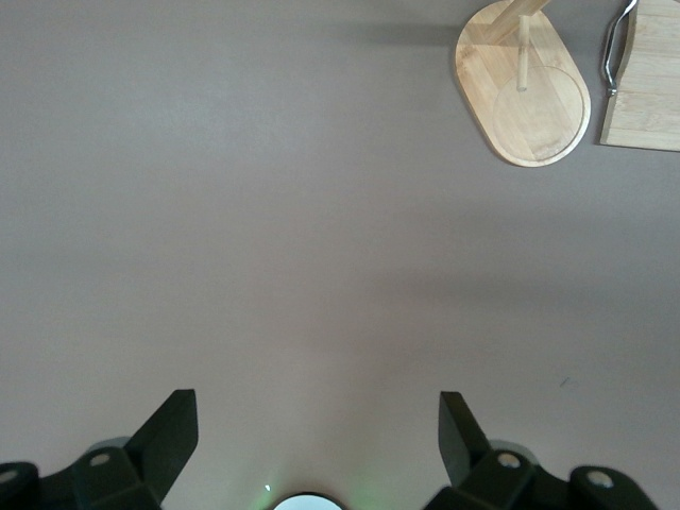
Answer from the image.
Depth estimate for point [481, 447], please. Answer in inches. Estimated at 4.5 inches.
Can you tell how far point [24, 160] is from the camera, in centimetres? Around 58.5 centimetres.
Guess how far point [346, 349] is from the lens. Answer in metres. Roughly 0.636 metres.
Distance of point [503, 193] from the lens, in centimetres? About 57.5 centimetres.
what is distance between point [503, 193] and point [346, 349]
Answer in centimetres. About 32.3 centimetres, straight-line.
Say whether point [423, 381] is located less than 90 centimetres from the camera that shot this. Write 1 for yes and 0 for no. 1
